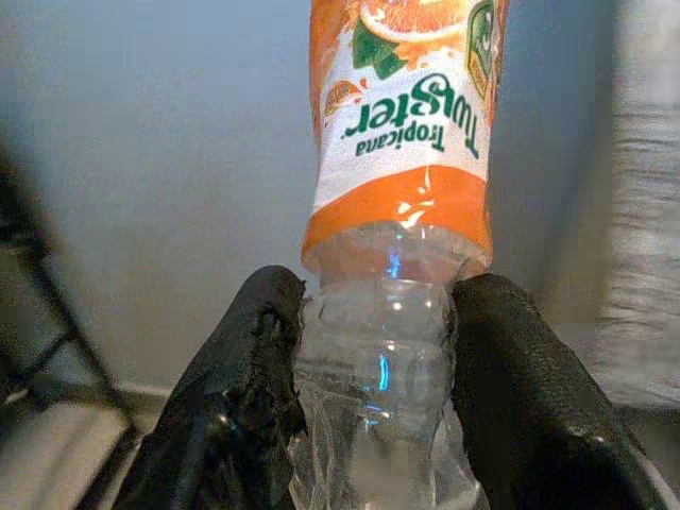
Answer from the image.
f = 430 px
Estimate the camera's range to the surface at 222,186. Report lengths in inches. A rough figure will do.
21 in
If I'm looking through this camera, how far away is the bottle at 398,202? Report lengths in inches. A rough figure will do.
3 in
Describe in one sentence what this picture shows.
Two black gripper fingers hold a clear plastic bottle with an orange and white Tropicana Twister label, which appears upside down in front of a plain grey-blue surface.
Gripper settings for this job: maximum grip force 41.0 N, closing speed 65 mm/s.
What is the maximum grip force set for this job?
The maximum grip force is set to 41.0 N.
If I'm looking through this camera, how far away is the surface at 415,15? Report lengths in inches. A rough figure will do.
3 in
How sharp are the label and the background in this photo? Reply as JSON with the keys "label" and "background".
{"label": "mostly sharp, readable", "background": "blurry"}
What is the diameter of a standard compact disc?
A standard compact disc is 120 mm, or 12 cm, in diameter.
